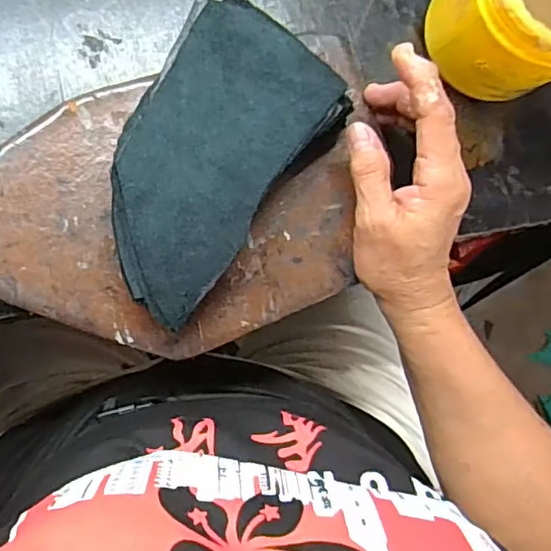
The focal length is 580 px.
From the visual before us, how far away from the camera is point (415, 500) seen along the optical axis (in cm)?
28.6

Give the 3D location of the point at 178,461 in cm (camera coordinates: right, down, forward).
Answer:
(-4.9, 9.2, 28.6)

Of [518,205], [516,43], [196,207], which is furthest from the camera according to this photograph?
[518,205]

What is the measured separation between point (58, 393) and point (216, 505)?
27.6 cm

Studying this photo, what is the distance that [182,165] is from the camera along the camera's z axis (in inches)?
12.80

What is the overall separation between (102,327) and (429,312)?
0.654 ft

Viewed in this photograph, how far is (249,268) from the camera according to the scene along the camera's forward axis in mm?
368

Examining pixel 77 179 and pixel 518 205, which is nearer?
pixel 77 179

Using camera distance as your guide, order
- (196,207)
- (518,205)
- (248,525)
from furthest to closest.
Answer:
(518,205) → (196,207) → (248,525)

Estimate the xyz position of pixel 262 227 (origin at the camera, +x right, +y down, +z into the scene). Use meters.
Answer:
(-0.010, -0.030, 0.372)

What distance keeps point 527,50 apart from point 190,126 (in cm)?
20.2

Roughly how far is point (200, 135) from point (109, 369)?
279 millimetres

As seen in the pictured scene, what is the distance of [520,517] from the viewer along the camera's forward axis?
0.365 meters

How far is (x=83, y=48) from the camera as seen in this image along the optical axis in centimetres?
36.8

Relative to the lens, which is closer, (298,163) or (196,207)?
(196,207)

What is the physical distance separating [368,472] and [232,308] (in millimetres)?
119

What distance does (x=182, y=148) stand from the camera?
0.326m

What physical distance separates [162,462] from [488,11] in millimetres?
315

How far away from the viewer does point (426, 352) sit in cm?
38.0

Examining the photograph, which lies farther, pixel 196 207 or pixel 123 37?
pixel 123 37

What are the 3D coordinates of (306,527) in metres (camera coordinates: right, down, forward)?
(0.011, 0.106, 0.253)

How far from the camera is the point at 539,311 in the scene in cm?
126.5

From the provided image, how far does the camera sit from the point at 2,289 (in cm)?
32.6
